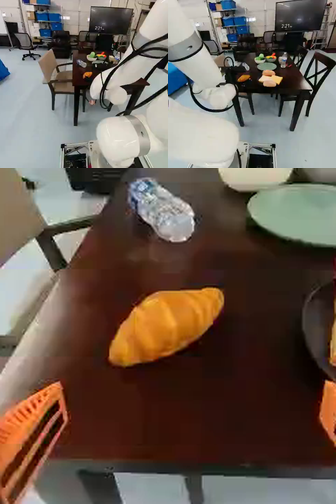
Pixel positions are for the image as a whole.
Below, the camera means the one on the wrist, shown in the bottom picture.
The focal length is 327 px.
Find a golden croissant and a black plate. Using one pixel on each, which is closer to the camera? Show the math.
Golden croissant: pixel (168, 326), depth: about 31.0 cm
Black plate: pixel (316, 326), depth: about 35.1 cm
Compare the depths: 31.0 < 35.1
Answer: golden croissant
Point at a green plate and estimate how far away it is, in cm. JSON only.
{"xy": [327, 214], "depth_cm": 57.4}
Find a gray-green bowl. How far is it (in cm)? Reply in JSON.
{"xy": [332, 171], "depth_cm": 65.5}
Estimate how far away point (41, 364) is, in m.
0.31
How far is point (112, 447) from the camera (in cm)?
25.3
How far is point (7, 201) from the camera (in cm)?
71.1
